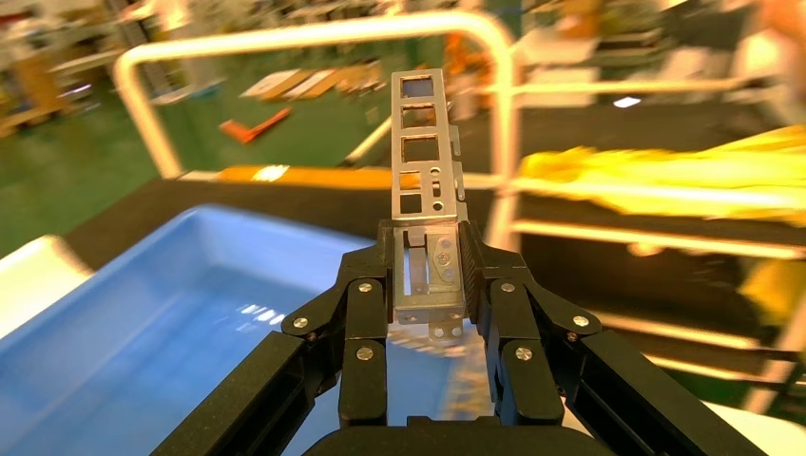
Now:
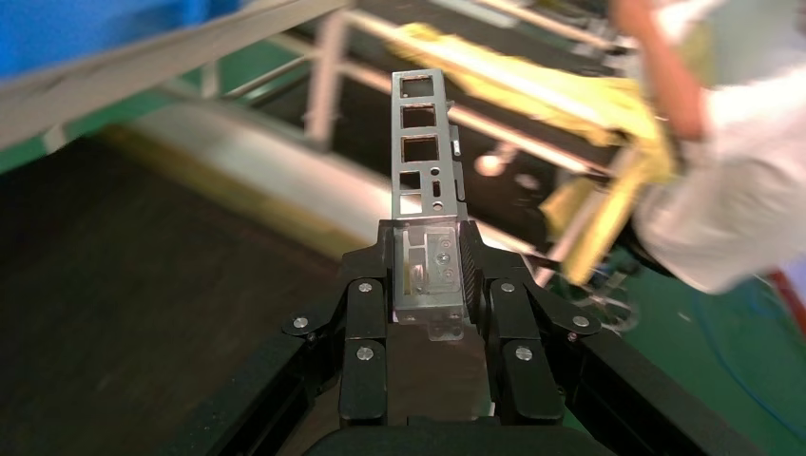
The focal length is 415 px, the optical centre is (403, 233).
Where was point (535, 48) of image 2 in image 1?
[635, 118]
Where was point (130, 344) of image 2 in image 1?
out of view
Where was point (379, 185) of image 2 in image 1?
hidden
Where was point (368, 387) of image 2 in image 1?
on the gripper
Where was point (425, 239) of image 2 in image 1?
moved
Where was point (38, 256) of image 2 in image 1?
out of view
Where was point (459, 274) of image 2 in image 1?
moved
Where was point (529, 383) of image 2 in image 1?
on the gripper
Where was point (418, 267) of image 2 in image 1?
moved
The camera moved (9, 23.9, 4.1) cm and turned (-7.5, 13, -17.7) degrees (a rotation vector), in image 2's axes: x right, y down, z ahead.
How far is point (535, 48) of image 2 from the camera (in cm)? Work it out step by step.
In image 1: (635, 118)
Lens distortion: small
With the camera's turn undone = (635, 118) rotated by (7.5, -13, 17.7) degrees = (559, 131)
Parallax in y = 131 - 48 = 83 px
Pixels from centre = 131 - 233 = -102 px
Depth = (focal length × move down - pixels from centre × move ahead) / parallax = (415 × 23.9 - (-102) × 4.1) / 83 = (9918.5 - (-418.2)) / 83 = 10336.7 / 83 = 124.5 cm
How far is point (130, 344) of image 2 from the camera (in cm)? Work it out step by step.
In image 1: out of view, so can't triangulate
Estimated depth ≈ 32.5 cm
